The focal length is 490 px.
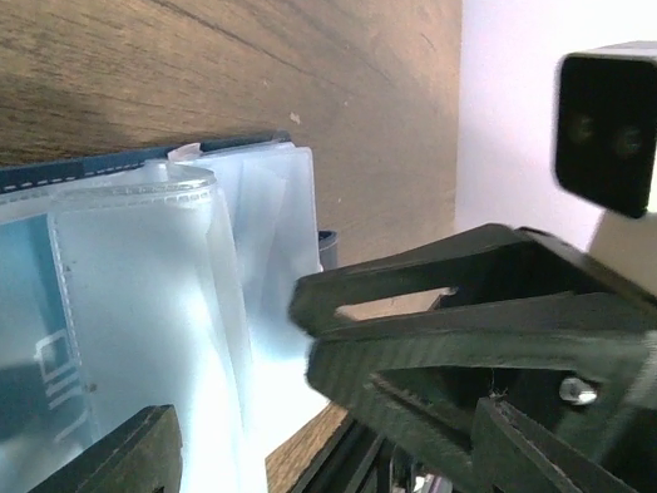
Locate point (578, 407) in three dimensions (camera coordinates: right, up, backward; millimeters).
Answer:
(62, -40, -120)

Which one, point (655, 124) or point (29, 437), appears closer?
point (29, 437)

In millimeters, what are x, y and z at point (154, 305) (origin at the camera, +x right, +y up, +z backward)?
(-38, -13, -106)

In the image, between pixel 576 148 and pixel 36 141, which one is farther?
pixel 576 148

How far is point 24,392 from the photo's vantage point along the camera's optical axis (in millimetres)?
86

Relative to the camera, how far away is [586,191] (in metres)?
0.15

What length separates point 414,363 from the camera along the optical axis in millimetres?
116

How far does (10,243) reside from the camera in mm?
84

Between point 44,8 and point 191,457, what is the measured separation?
10.1 centimetres

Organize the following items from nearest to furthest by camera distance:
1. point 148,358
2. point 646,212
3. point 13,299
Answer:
point 13,299, point 148,358, point 646,212

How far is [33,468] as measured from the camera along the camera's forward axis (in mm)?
89

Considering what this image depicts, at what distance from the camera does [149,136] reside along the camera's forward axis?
0.12 m

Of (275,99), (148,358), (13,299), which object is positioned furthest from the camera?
(275,99)

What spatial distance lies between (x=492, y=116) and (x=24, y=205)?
2.132 ft

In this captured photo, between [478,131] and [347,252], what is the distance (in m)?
0.47

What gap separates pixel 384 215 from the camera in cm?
32.9

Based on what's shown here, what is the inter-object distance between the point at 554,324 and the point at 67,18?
125 mm

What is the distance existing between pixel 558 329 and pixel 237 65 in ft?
0.40

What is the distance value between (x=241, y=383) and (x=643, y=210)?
114mm

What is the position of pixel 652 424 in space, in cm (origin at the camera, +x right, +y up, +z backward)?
(7.9, -4.3, -11.9)

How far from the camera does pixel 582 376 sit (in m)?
0.12

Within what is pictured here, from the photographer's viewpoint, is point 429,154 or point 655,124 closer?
point 655,124

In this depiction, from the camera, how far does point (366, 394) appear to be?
119 mm
